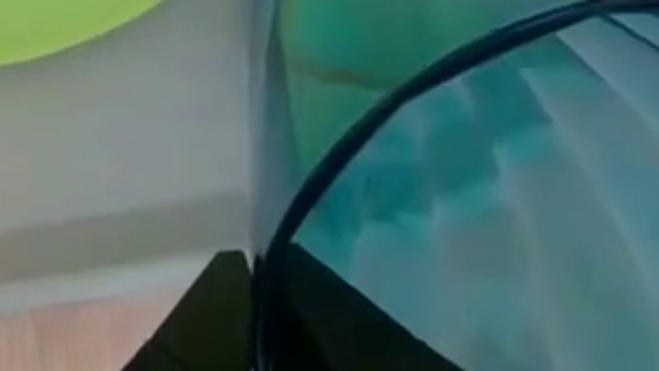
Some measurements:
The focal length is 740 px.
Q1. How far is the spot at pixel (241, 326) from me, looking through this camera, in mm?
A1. 78 millimetres.

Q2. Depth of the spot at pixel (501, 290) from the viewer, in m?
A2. 0.139 metres.

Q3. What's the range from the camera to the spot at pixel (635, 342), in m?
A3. 0.137 metres.

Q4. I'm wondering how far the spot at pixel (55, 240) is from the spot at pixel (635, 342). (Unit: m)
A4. 0.172 metres.

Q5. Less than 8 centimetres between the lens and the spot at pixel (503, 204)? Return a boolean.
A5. False

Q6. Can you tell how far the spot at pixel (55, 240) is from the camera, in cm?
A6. 23.4 centimetres.

